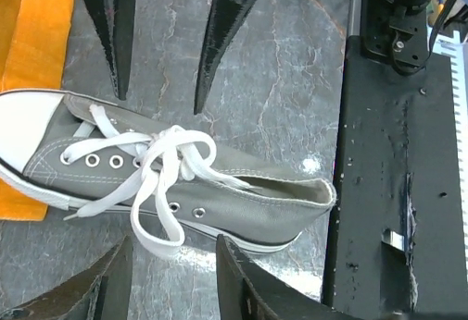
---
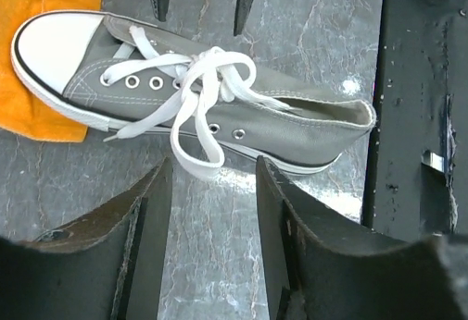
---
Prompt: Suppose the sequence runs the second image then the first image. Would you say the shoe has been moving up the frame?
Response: no

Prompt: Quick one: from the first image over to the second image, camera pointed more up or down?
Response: down

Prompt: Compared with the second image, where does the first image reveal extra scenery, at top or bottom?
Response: top

